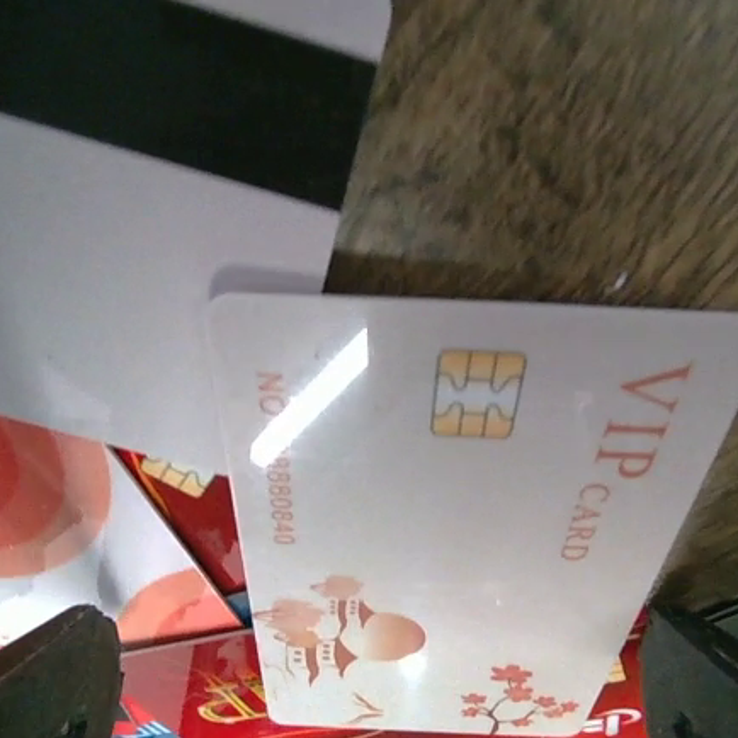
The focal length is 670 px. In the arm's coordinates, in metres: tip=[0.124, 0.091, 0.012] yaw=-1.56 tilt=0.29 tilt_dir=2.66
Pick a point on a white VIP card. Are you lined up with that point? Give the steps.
White VIP card: pixel (493, 512)
Spot straight below the gripper: (383, 634)
Gap right in the picture: about 0.013 m
Gap up in the picture: about 0.027 m
Picture right, in the arm's axes = (cos(yaw), sin(yaw)) = (cos(-1.56), sin(-1.56)) = (0.011, -1.000)
Picture up, in the arm's axes = (-sin(yaw), cos(yaw)) = (1.000, 0.011)
Move = gap right * picture right + gap up * picture up = 0.013 * (0.011, -1.000) + 0.027 * (1.000, 0.011) = (0.027, -0.013) m
Goal = tip + move = (0.124, 0.091) + (0.027, -0.013) = (0.151, 0.078) m
Length of the move = sqrt(0.027^2 + (-0.013)^2) = 0.030 m
Lined up (within 0.02 m)? 0.030 >= 0.02, so no
